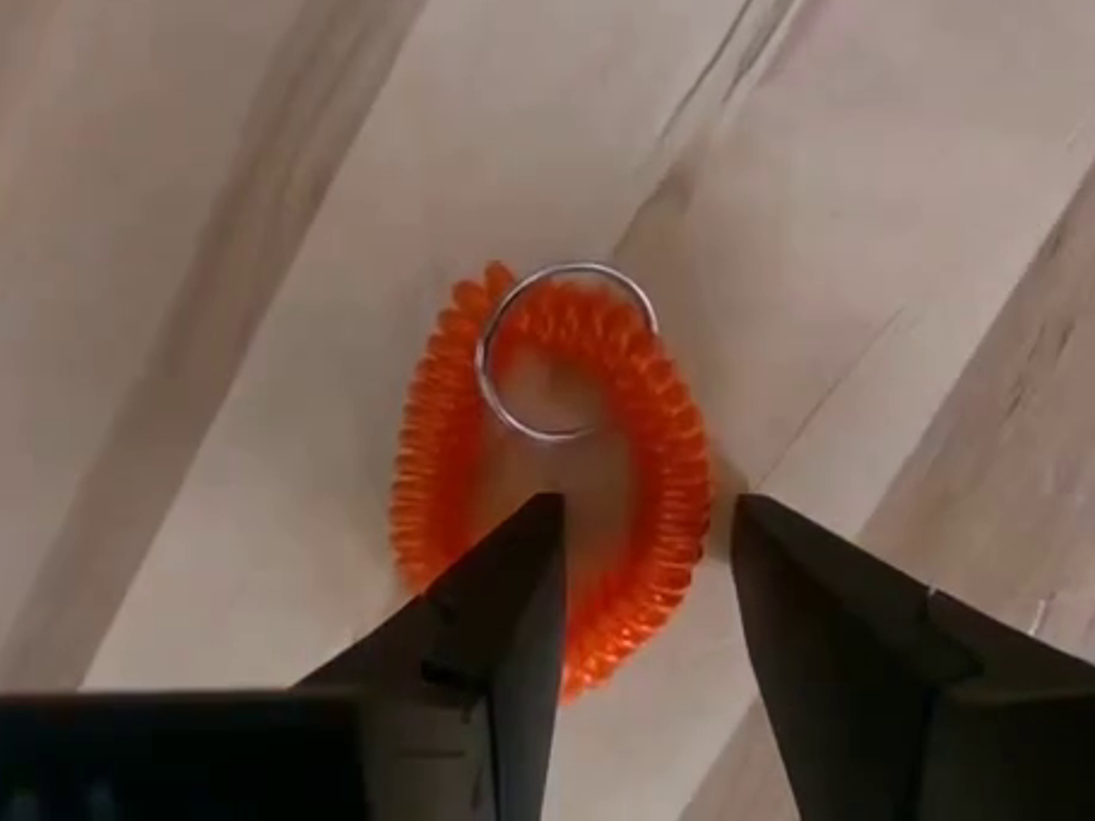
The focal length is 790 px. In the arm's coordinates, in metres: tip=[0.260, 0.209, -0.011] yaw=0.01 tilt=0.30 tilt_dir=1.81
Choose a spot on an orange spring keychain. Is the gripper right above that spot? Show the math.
Orange spring keychain: pixel (554, 475)
Spot straight below the gripper: (660, 523)
Offset right in the picture ≈ -0.014 m
Offset up in the picture ≈ 0.007 m
Picture right, in the arm's axes = (cos(yaw), sin(yaw)) = (cos(0.01), sin(0.01)) = (1.000, 0.010)
Picture up, in the arm's axes = (-sin(yaw), cos(yaw)) = (-0.010, 1.000)
Move = offset right × picture right + offset up × picture up = -0.014 × (1.000, 0.010) + 0.007 × (-0.010, 1.000) = (-0.014, 0.007) m
New position = tip + move = (0.260, 0.209) + (-0.014, 0.007) = (0.246, 0.216) m
Distance to move = √((-0.014)² + 0.007²) = 0.016 m
Lined up (within 0.02 m)? 0.016 < 0.02, so yes
